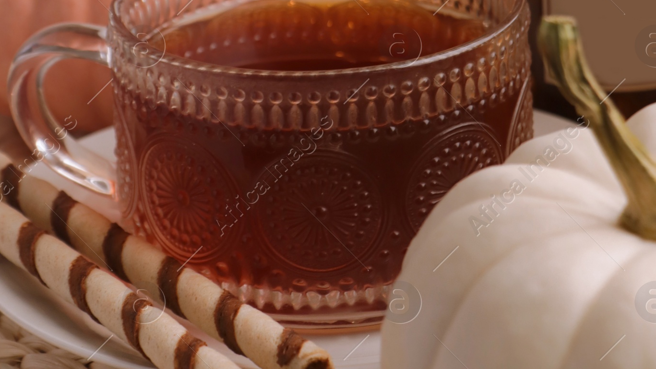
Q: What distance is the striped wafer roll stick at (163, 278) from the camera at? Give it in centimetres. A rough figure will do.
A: 40 cm
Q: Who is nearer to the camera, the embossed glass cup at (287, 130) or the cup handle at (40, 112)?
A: the embossed glass cup
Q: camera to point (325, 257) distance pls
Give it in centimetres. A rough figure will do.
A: 39 cm
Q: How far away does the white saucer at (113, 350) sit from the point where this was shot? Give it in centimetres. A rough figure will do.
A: 40 cm
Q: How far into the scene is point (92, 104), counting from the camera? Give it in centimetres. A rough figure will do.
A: 53 cm
